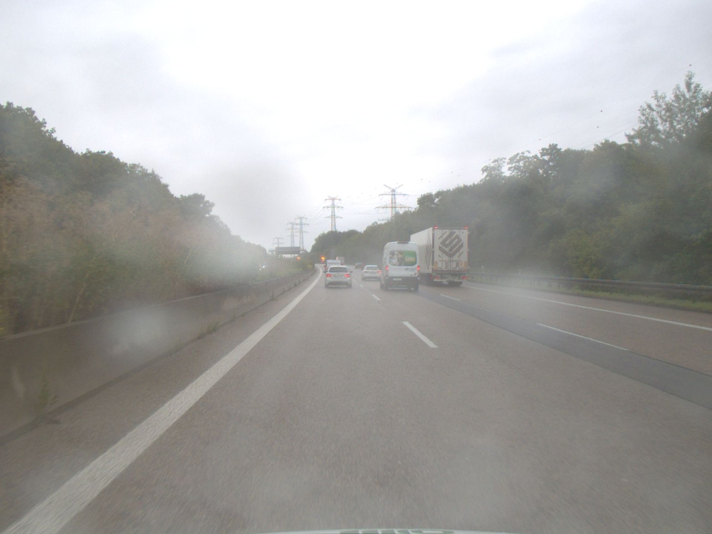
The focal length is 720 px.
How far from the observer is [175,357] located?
1186 centimetres

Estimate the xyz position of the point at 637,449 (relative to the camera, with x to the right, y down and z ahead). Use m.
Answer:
(2.42, 1.49, 6.17)

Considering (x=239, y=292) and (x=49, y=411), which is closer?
(x=49, y=411)

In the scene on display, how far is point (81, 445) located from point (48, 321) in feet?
7.99

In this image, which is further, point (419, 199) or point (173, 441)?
point (419, 199)

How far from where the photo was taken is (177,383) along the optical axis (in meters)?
9.27

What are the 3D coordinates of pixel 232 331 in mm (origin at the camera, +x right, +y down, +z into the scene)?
(-2784, 1391, 16249)

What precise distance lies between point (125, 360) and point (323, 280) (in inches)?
1375

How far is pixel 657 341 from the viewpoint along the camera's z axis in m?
14.7

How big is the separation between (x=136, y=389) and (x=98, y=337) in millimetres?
887

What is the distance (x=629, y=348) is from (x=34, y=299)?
34.1ft

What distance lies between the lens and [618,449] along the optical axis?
6162 millimetres

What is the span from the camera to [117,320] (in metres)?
10.1

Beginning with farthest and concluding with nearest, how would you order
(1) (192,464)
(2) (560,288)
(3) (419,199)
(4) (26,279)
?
(3) (419,199), (2) (560,288), (4) (26,279), (1) (192,464)

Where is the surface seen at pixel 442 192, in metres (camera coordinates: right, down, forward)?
(5.90, -4.82, 48.84)

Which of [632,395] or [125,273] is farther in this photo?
[125,273]

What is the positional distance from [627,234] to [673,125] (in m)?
7.53

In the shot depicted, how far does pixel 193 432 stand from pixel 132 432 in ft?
1.80

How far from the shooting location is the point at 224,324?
17.6 metres

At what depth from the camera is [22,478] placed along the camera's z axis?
5.20 meters

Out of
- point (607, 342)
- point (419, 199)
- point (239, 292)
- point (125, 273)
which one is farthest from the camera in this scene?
point (419, 199)

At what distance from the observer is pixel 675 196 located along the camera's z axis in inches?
1344

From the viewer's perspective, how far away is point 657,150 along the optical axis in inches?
1408
